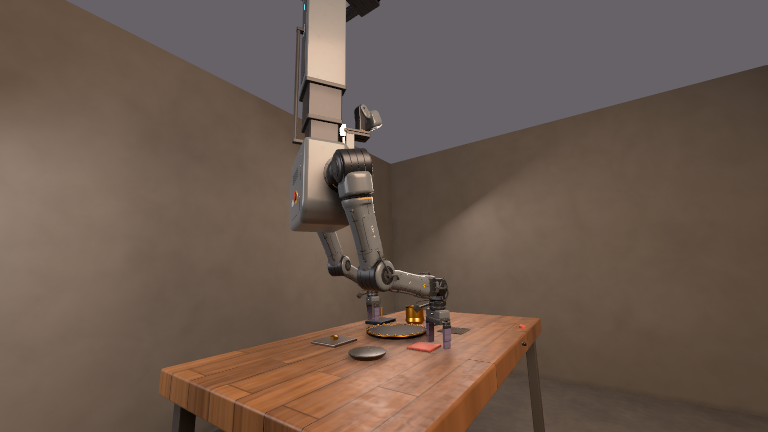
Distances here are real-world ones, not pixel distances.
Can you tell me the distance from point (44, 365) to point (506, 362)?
212.7cm

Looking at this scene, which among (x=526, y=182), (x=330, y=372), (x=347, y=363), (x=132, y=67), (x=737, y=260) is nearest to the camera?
(x=330, y=372)

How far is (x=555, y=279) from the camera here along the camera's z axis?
9.583ft

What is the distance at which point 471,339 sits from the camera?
1.252 meters

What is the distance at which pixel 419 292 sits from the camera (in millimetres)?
1034

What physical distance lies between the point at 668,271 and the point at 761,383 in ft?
2.888

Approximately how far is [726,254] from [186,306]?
4.006 meters

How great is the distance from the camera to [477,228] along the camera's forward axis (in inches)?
135.27

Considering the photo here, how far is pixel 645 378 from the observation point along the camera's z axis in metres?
2.457

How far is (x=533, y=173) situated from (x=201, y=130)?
10.255 feet

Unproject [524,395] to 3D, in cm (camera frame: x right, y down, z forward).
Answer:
(120.0, 153.3, 251.1)

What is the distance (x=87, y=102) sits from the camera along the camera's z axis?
167.0 cm

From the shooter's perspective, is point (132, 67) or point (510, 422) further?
point (510, 422)

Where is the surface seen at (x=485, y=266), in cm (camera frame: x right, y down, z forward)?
(114.8, 57.1, 332.5)

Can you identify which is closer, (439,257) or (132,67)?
(132,67)

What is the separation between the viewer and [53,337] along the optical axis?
4.796 ft

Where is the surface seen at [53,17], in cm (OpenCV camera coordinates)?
(-179.6, -107.9, 159.8)

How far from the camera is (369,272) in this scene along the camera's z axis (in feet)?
2.839

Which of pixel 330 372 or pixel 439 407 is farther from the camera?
pixel 330 372

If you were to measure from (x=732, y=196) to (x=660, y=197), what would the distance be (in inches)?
16.42

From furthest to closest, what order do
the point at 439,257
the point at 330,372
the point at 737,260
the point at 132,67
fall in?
1. the point at 439,257
2. the point at 737,260
3. the point at 132,67
4. the point at 330,372

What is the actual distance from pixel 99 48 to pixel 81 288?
4.564 feet

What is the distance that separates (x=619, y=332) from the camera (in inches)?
102.01
